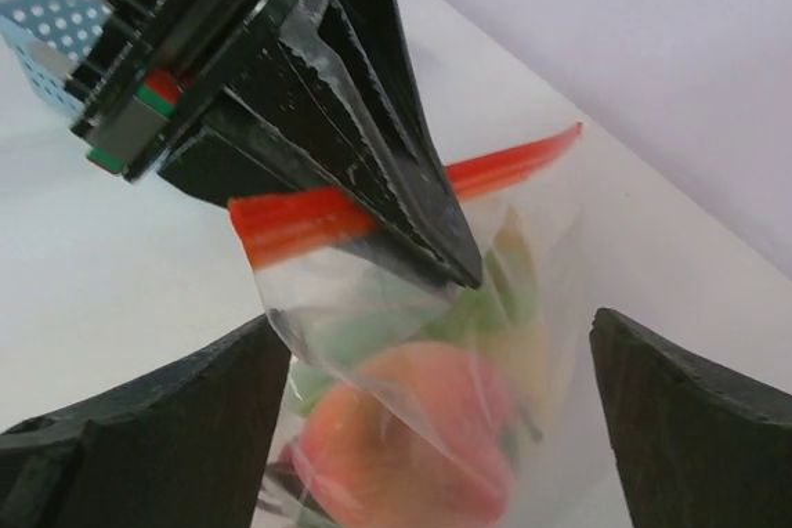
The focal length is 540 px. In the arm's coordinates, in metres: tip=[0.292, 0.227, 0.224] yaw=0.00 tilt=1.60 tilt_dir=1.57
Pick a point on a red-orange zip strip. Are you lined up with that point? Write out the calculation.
Red-orange zip strip: at (281, 227)
Spot straight below the gripper: (439, 319)
Gap right in the picture ≈ -0.040 m
Gap up in the picture ≈ -0.006 m, ignoring height (the point only appears above the landing spot because of the viewpoint)
Picture right, in the arm's axes = (cos(yaw), sin(yaw)) = (cos(0.00), sin(0.00)) = (1.000, 0.000)
Picture up, in the arm's axes = (-sin(yaw), cos(yaw)) = (0.000, 1.000)
Move = gap right × picture right + gap up × picture up = -0.040 × (1.000, 0.000) + (-0.006) × (0.000, 1.000) = (-0.040, -0.006) m
New position = tip + move = (0.292, 0.227) + (-0.040, -0.006) = (0.252, 0.221) m
Distance to move = √((-0.040)² + (-0.006)²) = 0.040 m
Lined up (within 0.02 m)? 0.040 ≥ 0.02, so no
